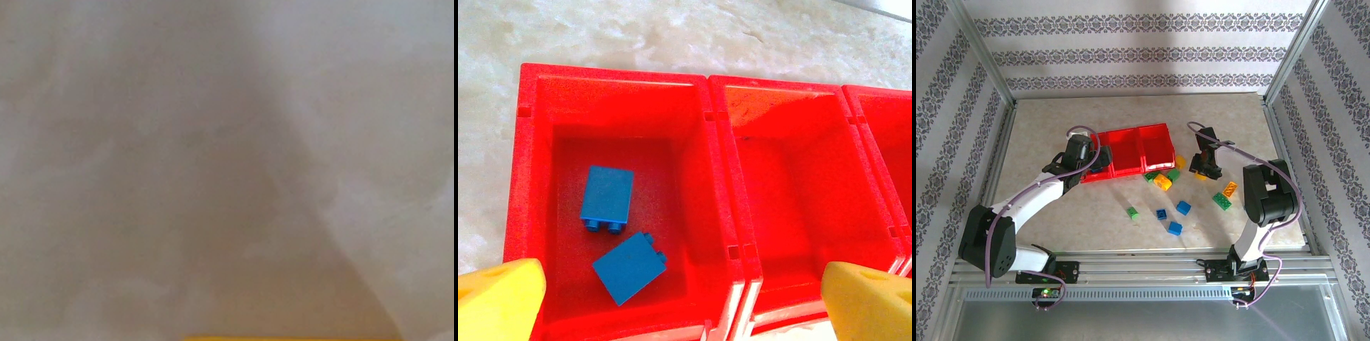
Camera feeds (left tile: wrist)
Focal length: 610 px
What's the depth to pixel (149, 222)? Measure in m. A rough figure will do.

Pixel (149, 222) sits about 0.10 m away.

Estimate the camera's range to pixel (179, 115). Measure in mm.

Maybe 101 mm.

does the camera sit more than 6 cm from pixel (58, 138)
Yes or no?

yes

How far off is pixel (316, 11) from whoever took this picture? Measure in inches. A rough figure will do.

The camera is 4 in from pixel (316, 11).

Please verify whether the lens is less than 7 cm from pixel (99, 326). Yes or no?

no

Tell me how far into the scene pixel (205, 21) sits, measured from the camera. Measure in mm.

Approximately 97 mm.

